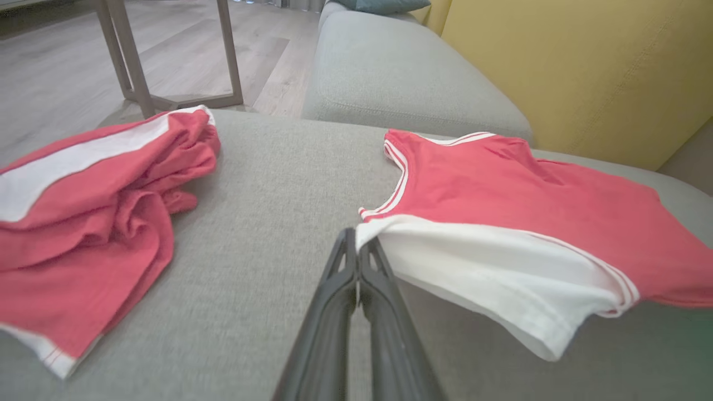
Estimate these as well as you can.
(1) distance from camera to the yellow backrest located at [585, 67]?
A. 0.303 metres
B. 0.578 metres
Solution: B
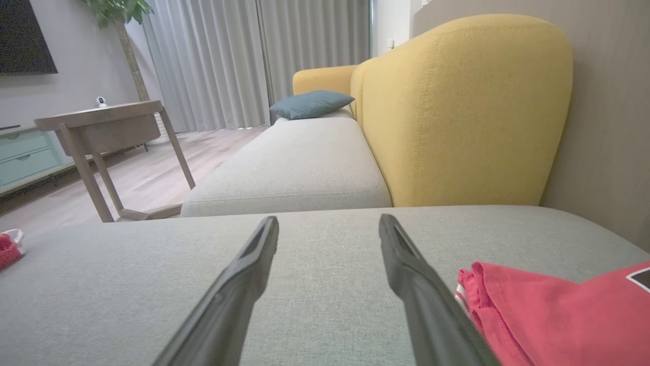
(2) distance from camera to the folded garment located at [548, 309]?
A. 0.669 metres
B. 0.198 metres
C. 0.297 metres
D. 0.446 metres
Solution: B
